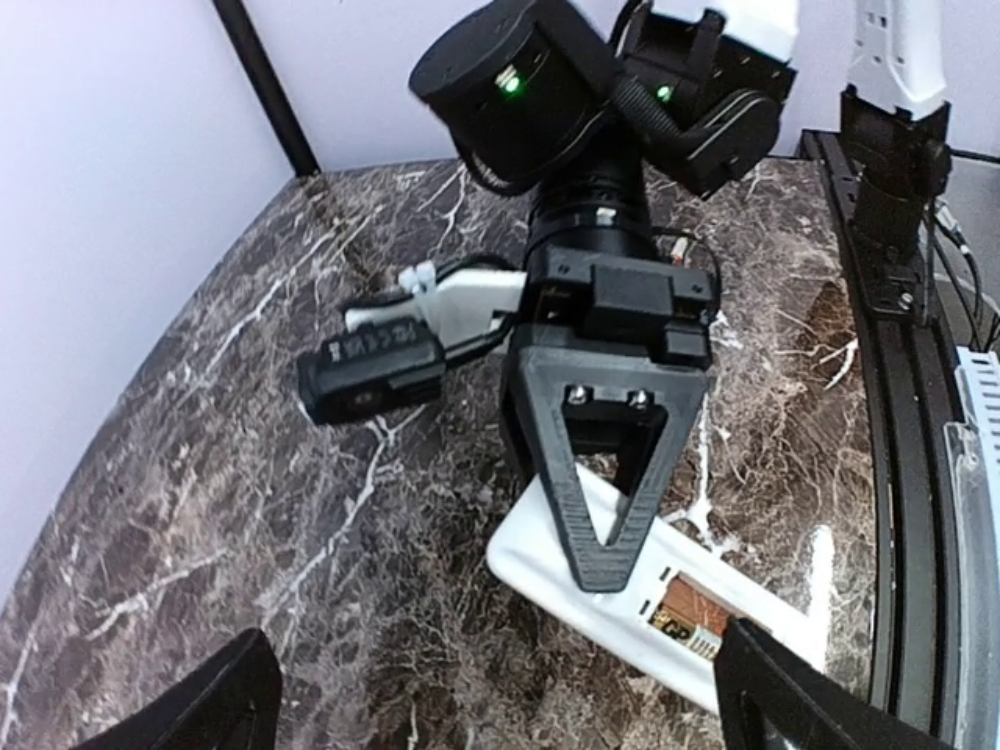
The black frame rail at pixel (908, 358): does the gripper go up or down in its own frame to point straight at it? Down.
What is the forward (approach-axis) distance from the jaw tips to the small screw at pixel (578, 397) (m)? 0.091 m.
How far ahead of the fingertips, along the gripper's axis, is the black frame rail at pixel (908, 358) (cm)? 22.8 cm.
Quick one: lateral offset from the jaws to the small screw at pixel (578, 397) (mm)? 26 mm right.
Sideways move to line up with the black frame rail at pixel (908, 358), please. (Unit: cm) 30.6 cm right.
